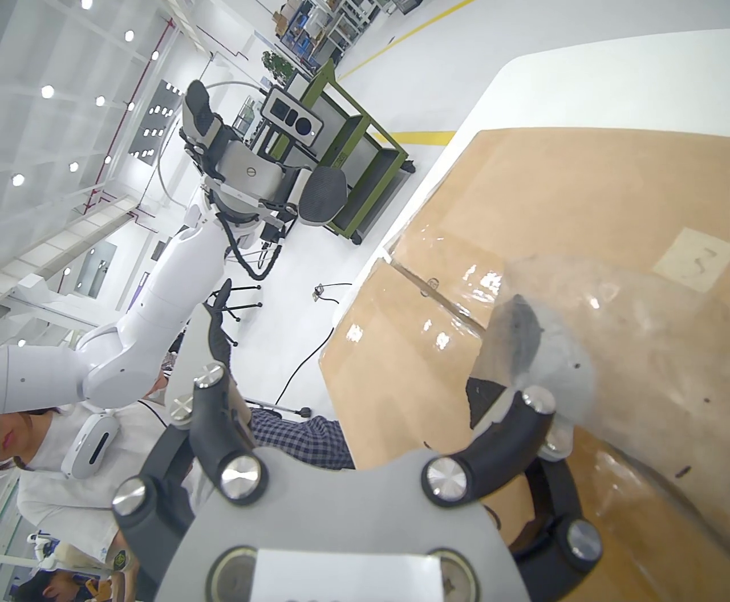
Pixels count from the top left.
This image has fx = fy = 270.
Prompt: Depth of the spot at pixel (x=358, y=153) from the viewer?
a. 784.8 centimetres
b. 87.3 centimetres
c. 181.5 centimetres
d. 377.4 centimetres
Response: c

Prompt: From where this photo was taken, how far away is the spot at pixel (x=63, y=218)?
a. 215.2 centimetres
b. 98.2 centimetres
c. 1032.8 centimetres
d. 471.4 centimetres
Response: d

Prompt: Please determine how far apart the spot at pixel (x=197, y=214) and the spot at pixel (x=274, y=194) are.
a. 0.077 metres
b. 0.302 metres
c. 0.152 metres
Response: c

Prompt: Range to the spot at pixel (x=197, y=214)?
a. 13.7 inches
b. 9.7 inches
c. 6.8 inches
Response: a

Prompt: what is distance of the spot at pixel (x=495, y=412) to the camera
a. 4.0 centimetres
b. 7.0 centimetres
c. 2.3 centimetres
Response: b

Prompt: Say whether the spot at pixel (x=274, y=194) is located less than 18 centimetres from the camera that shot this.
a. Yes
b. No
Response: b

